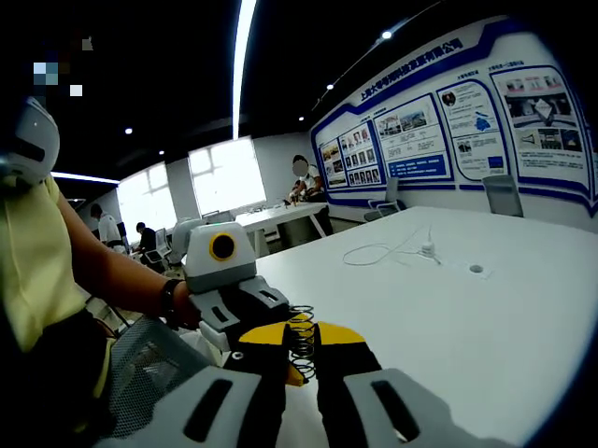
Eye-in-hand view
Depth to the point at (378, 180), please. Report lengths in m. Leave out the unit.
2.979
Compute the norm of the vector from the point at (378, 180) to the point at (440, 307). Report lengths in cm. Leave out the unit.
302.2
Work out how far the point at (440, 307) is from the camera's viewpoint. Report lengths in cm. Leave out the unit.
29.4
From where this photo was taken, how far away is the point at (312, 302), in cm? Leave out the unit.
44.9
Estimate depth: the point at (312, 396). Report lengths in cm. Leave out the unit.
20.3
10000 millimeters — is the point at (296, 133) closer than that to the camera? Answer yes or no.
Yes
